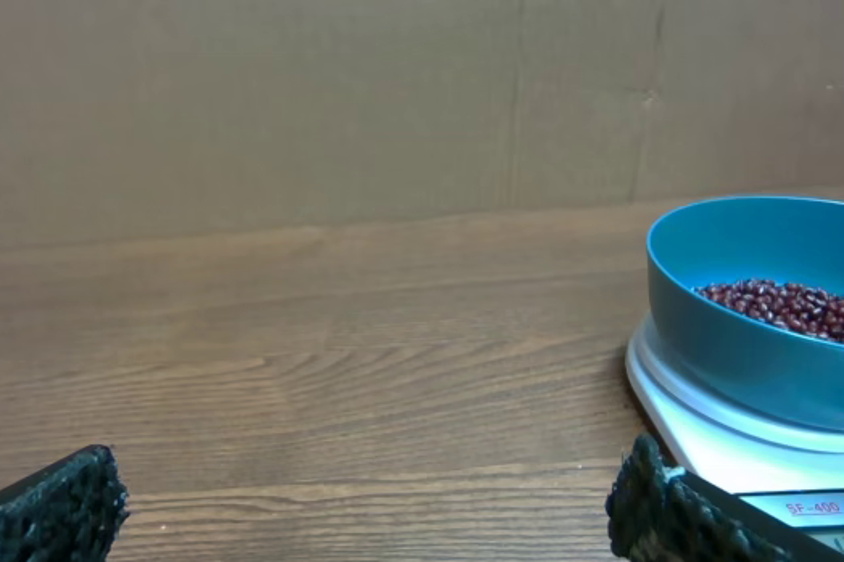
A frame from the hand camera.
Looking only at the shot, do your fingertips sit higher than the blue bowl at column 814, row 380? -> No
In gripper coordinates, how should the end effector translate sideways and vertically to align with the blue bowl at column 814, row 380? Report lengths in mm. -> 193 millimetres to the right; 63 millimetres down
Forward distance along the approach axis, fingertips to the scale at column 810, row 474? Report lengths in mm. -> ~119 millimetres
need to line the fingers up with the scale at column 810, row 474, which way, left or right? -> Right
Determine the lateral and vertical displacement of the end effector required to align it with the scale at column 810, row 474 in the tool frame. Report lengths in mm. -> 214 millimetres to the right; 121 millimetres down
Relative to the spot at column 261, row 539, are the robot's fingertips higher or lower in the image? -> Higher
